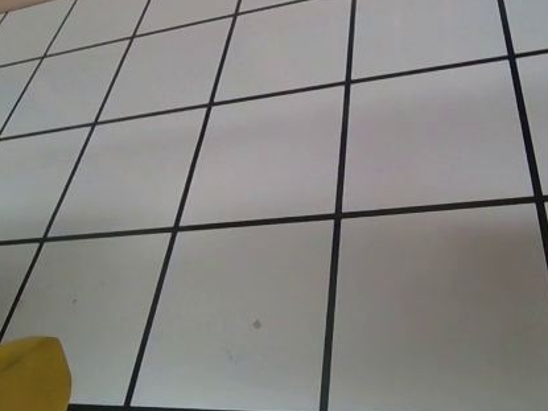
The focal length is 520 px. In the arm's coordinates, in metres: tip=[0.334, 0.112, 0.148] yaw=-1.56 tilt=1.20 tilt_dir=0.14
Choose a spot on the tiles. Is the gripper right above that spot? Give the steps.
Tiles: at (416, 139)
Going straight down, the gripper lands: below the picture
Error right in the picture ≈ 0.017 m
Error up in the picture ≈ 0.169 m
Picture right, in the arm's axes = (cos(yaw), sin(yaw)) = (cos(-1.56), sin(-1.56)) = (0.011, -1.000)
Picture up, in the arm's axes = (-sin(yaw), cos(yaw)) = (1.000, 0.011)
Move = error right · picture right + error up · picture up = 0.017 · (0.011, -1.000) + 0.169 · (1.000, 0.011) = (0.169, -0.015) m
Target = tip + move = (0.334, 0.112) + (0.169, -0.015) = (0.503, 0.097) m
Length of the move = √(0.169² + (-0.015)²) = 0.170 m
Lined up (within 0.02 m)? 0.170 ≥ 0.02, so no
